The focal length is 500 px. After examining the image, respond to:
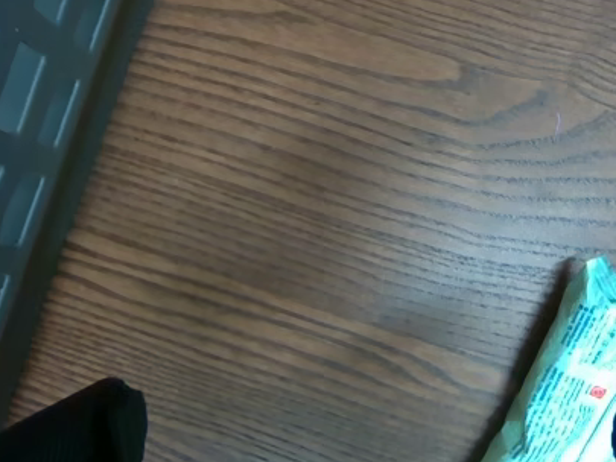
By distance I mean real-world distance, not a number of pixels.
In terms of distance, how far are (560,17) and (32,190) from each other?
0.223 meters

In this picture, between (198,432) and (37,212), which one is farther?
(198,432)

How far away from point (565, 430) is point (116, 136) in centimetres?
22.4

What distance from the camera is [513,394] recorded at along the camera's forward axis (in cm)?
20.0

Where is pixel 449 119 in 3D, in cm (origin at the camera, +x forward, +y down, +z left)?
(21.1, -4.9, -6.2)

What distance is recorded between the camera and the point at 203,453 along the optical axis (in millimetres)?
218

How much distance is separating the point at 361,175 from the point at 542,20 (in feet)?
0.350

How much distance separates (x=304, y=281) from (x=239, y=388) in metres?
0.054

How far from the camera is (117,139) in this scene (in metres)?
0.233

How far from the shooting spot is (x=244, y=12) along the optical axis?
0.751 feet

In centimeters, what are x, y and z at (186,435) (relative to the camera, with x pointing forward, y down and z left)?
(22.0, 8.8, 5.1)

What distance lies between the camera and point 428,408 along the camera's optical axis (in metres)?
0.205

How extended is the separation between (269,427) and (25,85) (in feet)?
0.510

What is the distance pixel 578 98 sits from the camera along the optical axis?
0.203 metres

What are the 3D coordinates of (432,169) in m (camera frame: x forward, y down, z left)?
(0.211, -0.027, -0.055)

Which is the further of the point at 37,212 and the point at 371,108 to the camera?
the point at 371,108

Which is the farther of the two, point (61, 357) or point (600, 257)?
point (61, 357)

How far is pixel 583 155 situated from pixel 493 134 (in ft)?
0.132

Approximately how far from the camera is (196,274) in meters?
0.224

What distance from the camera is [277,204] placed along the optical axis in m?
0.220

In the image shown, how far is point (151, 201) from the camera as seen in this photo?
22.9cm
